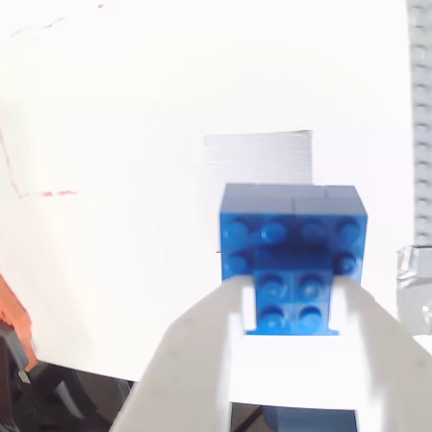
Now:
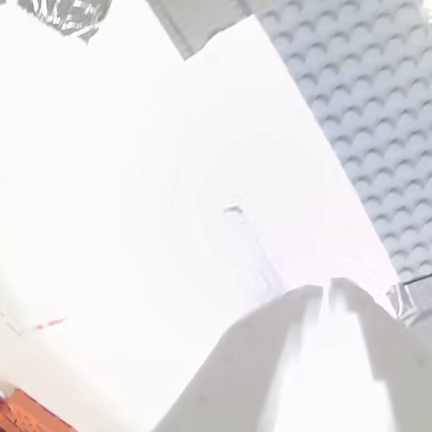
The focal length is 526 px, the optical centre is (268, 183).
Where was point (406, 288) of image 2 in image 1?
[416, 251]
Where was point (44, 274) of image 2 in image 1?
[81, 143]
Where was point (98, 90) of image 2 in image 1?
out of view
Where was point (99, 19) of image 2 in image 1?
out of view
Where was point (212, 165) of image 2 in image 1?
[299, 90]
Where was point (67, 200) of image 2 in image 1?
[144, 79]
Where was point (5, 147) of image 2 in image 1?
[100, 13]
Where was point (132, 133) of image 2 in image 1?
[238, 40]
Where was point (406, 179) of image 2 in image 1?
out of view
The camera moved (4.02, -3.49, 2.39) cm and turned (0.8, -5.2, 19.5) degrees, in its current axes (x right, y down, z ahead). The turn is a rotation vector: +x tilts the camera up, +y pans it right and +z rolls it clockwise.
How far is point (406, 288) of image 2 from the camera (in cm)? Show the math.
In image 1: (416, 251)
Lens distortion: too large to triangulate
Estimated depth ~ 19.5 cm
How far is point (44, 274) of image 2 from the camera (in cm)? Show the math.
In image 1: (81, 143)
Lens distortion: too large to triangulate
Estimated depth ~ 24.5 cm
